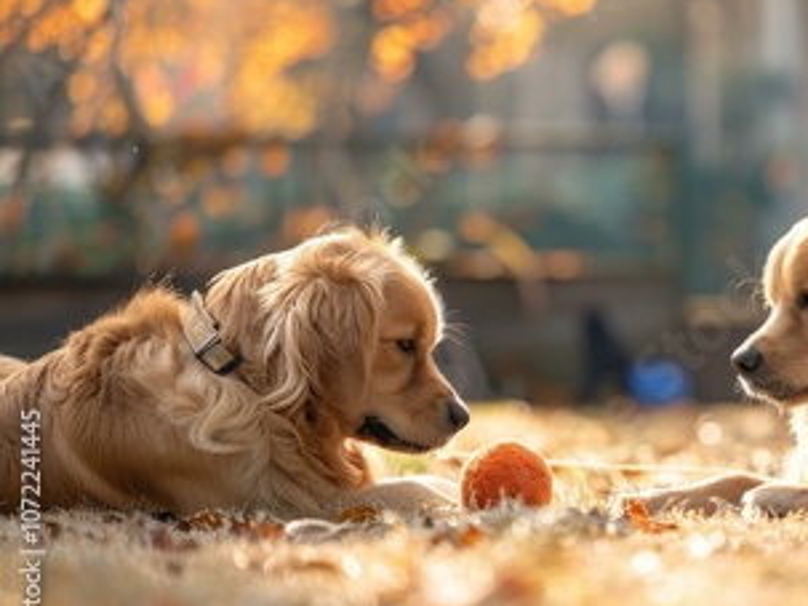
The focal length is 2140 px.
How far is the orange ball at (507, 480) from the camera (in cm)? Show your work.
Edge pixels: (460, 481), (553, 481)
Physical span ≈ 25.3 cm
Span in pixels = 553 − 460 = 93 px
Distance = focal length × physical span ÷ span in pixels = 2140 × 25.3 ÷ 93 = 582.2 cm
